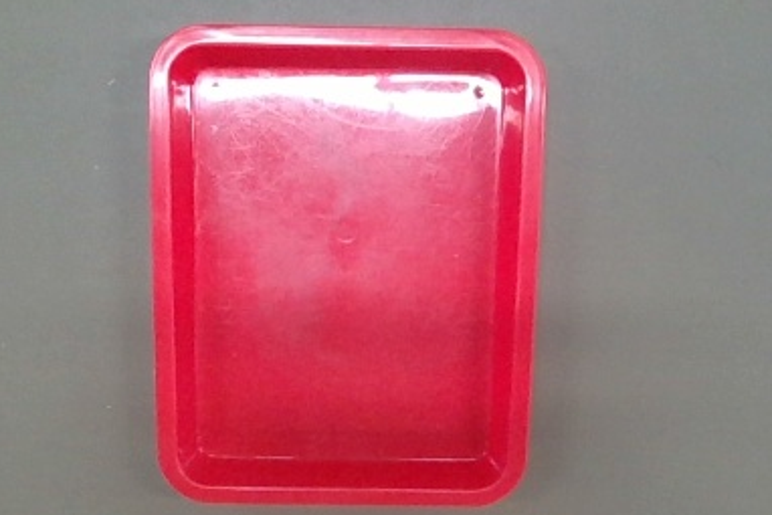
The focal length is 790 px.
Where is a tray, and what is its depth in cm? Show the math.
Location: (348, 170)
Opposite edges: (342, 501), (348, 28)
Apparent size = √((348 - 342)² + (501 - 28)²) = 473 px
Real size ≈ 32.8 cm
Depth = focal length × real size / apparent size = 790 × 32.8 / 473 = 54.8 cm
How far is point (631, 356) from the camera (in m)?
0.575
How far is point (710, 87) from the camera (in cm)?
54.6
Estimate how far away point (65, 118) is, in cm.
54.8
